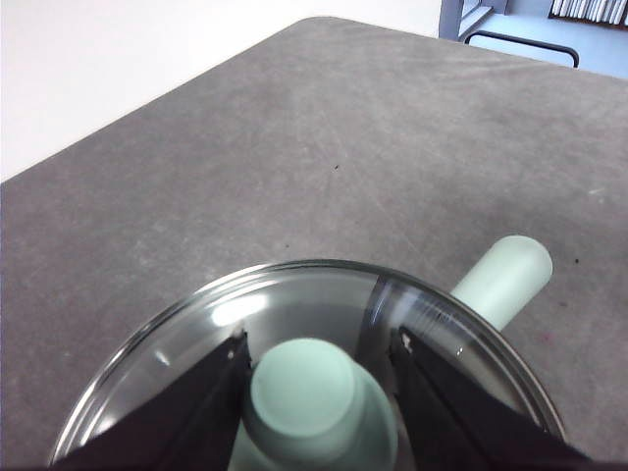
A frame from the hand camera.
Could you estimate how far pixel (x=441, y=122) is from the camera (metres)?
Roughly 0.540 metres
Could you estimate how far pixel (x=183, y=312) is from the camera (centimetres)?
Roughly 17.5 centimetres
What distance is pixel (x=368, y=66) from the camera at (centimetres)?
Roughly 65.4 centimetres
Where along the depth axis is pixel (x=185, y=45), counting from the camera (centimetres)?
Roughly 61.3 centimetres
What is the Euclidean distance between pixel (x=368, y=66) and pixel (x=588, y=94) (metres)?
Roughly 0.292 metres
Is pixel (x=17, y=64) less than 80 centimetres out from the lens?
Yes
